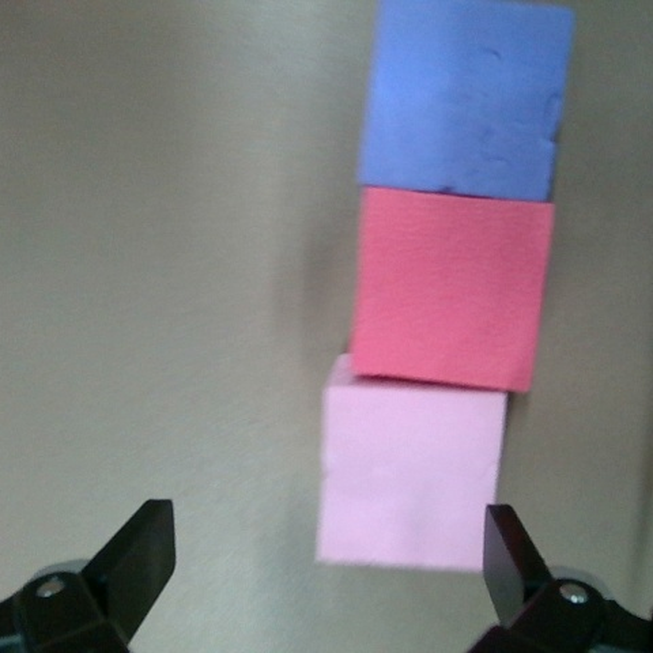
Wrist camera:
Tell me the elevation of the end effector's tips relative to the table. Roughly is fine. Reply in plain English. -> I'd estimate 3 in.
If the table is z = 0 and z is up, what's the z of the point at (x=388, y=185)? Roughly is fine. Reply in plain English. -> Its height is 2 in.
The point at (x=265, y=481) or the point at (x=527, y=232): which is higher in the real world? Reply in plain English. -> The point at (x=527, y=232) is higher.
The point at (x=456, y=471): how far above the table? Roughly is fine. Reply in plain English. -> Its height is 2 in.
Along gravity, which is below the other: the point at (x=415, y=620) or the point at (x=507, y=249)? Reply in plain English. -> The point at (x=415, y=620) is lower.
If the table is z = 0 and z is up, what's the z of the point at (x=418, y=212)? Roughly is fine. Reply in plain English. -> Its height is 2 in.
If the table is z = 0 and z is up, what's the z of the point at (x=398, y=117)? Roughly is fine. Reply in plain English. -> Its height is 2 in.
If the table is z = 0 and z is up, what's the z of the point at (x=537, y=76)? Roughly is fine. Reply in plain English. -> Its height is 2 in.
